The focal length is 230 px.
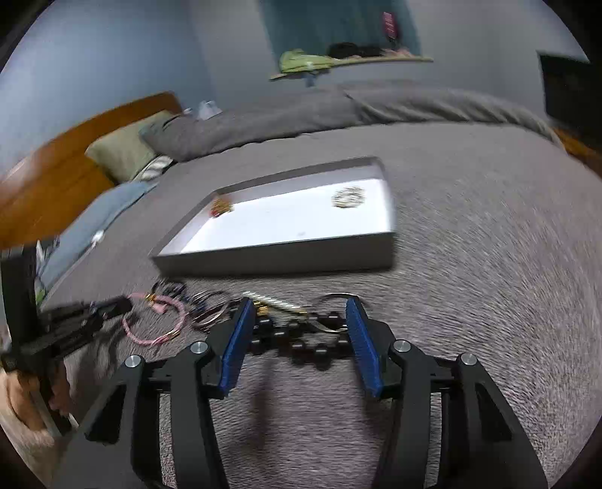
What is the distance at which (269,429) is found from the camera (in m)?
0.109

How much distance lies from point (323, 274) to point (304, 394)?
0.344ft

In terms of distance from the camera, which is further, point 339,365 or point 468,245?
point 468,245

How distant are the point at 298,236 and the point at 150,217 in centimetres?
46.1

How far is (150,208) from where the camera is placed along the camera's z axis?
57.4 cm

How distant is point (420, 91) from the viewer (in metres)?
0.566

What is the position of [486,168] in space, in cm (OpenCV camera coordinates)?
(30.6, -12.7, 27.0)

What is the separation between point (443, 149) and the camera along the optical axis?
1.218 ft

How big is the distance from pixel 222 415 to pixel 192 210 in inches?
12.49

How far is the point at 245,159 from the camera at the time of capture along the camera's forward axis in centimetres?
65.1

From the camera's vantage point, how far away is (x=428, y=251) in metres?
0.183

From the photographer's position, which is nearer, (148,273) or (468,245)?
(468,245)

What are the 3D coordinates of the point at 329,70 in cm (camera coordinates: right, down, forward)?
(29.5, -168.1, 174.0)

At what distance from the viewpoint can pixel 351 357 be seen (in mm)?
130

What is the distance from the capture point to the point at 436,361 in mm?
68

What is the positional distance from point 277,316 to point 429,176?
289 millimetres

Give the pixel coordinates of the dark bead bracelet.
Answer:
(301,340)

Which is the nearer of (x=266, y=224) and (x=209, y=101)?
(x=266, y=224)
